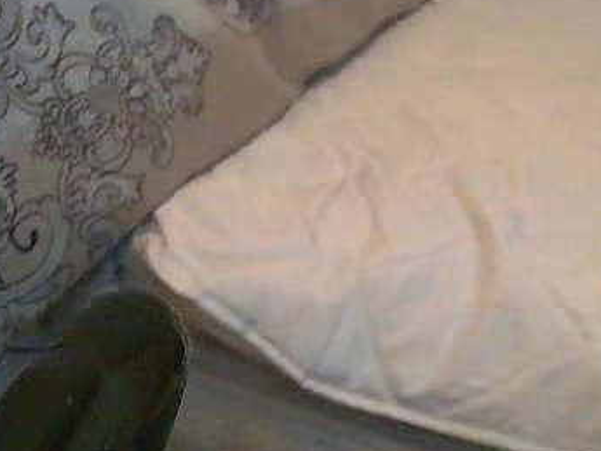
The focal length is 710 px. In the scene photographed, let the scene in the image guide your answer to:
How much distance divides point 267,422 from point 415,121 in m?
0.330

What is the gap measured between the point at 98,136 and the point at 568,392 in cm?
31.9

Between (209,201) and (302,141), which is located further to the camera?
(302,141)

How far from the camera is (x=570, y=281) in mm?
441

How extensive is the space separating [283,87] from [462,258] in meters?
0.273

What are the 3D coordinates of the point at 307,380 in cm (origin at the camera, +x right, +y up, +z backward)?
(0.5, -9.6, -43.2)

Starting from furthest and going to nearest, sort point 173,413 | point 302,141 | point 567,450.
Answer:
point 302,141
point 567,450
point 173,413

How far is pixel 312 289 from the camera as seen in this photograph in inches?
17.73

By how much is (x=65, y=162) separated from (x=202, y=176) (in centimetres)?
13.0

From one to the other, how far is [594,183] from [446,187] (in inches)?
4.74

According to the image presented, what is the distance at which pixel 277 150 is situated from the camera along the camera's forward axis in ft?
1.962

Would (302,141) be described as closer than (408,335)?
No

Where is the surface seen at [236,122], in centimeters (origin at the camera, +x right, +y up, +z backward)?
(-5.1, 8.1, -58.1)

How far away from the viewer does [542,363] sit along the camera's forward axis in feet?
1.304

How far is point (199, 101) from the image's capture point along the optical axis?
0.533 meters

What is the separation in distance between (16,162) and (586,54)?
0.695 m

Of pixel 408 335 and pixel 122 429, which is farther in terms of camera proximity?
pixel 408 335

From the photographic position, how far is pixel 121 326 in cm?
8.7

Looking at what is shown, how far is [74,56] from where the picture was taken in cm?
43.7

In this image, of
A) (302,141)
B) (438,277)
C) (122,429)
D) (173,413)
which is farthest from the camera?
(302,141)

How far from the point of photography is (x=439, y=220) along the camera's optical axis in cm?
50.2

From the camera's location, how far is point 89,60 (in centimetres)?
44.7

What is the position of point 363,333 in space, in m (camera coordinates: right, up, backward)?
(0.039, -0.067, -0.432)
